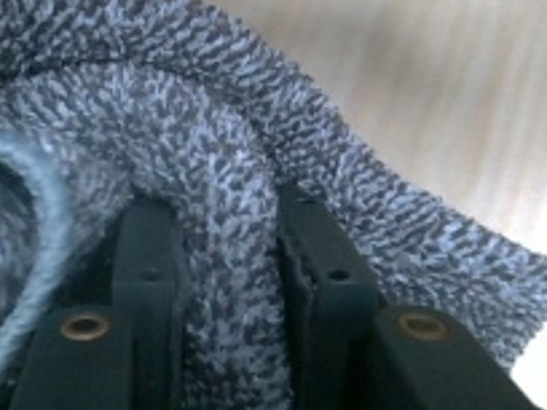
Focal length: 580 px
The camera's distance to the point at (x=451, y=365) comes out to 6.5 centimeters.
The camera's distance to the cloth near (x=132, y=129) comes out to 8.5 centimeters.
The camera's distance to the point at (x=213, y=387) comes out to 7.7 centimeters.
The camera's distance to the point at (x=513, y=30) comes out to 18.7 centimeters.
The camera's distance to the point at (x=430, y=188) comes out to 16.0 centimeters.
